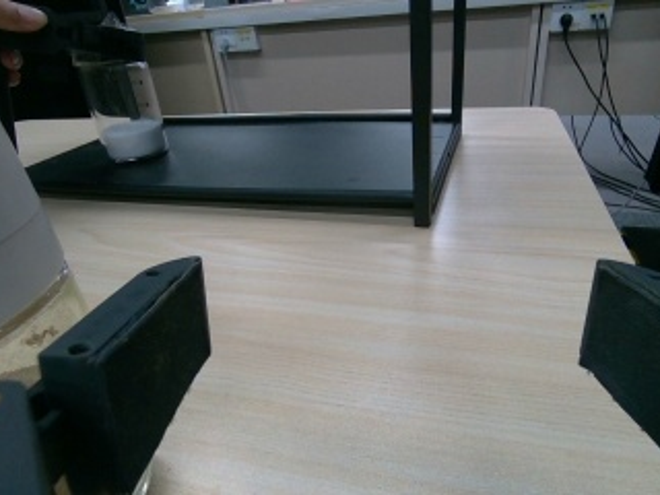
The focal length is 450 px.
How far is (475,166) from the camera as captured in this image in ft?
1.199

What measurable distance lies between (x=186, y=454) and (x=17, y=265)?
0.094 meters

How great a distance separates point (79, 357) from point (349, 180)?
0.284 m

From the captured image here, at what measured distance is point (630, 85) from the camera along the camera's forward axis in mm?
1415

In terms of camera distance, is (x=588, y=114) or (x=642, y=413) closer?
(x=642, y=413)

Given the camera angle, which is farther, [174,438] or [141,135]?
[141,135]

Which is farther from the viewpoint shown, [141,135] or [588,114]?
[588,114]

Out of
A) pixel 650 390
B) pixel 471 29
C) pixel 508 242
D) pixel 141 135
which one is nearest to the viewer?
pixel 650 390

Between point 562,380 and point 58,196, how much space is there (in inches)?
16.20

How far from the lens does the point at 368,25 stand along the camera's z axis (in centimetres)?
158.0

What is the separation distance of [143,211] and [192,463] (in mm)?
245

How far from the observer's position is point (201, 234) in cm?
30.6

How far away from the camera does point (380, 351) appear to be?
0.618 feet

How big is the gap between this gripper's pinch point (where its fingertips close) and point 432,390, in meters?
0.077

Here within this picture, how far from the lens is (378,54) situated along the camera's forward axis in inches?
63.71

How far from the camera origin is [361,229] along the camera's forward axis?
0.942ft

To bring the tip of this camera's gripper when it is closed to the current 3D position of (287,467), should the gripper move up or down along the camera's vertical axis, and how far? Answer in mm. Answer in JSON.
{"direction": "down", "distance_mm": 65}

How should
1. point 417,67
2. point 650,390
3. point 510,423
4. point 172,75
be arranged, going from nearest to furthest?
point 650,390, point 510,423, point 417,67, point 172,75

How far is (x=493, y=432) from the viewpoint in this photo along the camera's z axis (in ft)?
0.487

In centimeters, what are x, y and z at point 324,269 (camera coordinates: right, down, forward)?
(-0.3, 1.2, 25.1)

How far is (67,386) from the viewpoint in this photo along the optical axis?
62 mm

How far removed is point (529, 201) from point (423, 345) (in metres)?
0.161

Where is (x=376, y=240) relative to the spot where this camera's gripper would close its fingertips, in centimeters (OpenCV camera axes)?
(1.4, -1.1, 16.1)

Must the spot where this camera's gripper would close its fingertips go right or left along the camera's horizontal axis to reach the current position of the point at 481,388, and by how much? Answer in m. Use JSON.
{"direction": "right", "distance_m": 0.042}

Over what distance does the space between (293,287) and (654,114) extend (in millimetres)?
1696

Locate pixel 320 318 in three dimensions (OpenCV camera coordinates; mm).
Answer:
(-4, 34, 212)

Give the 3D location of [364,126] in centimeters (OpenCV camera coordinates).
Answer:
(3.5, -12.1, 44.8)
